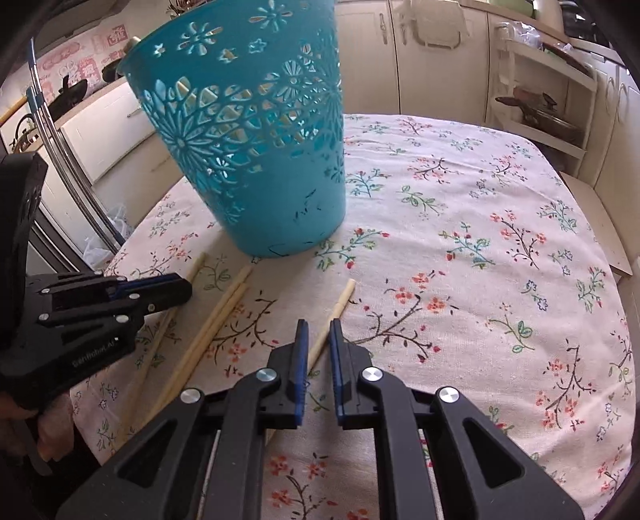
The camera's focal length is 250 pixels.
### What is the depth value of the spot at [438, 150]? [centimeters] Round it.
23 centimeters

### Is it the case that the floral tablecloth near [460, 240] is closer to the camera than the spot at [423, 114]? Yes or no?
Yes

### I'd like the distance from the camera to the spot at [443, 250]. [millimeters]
149 millimeters

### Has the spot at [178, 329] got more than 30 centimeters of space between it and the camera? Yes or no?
No

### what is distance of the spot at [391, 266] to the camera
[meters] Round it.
0.15 meters

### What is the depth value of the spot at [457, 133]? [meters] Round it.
0.25 meters

